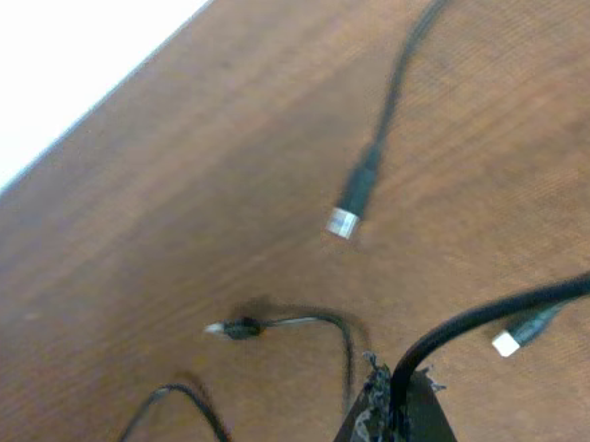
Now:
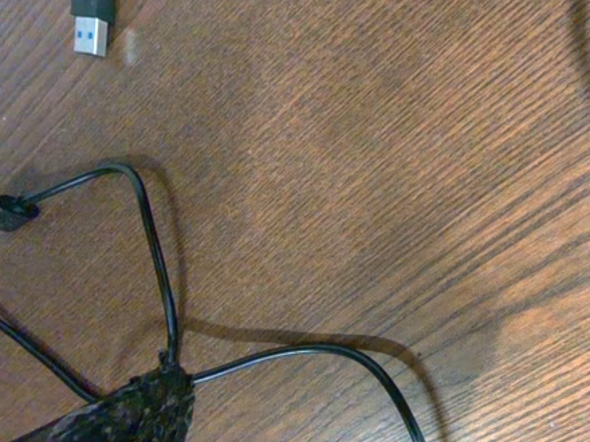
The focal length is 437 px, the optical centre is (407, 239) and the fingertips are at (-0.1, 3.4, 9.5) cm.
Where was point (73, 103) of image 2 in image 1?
[313, 261]
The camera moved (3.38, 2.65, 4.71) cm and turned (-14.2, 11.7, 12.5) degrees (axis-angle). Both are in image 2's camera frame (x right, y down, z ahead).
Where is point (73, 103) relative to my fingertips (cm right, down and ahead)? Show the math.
Match in image 1: (313, 261)
Lens distortion: small
With the camera's turn undone = (313, 261) rotated by (14.2, -11.7, -12.5) degrees = (208, 182)
Shift in x = 208 − 73 = 135 px
Pixels from centre = 208 − 407 = -199 px
Depth = (focal length × move right − pixels from centre × move ahead) / shift = (437 × 3.38 − (-199) × 4.71) / 135 = (1477.06 − (-937.29)) / 135 = 2414.35 / 135 = 17.9 cm
Right of the camera ≈ -13.9 cm
Down from the camera ≈ -5.6 cm
Offset = (right, down, depth) − fingertips = (-13.9, -5.6, 17.9) − (-0.1, 3.4, 9.5) = (-13.8, -9.0, 8.4) cm
Would the fingertips close on that exact spot? no
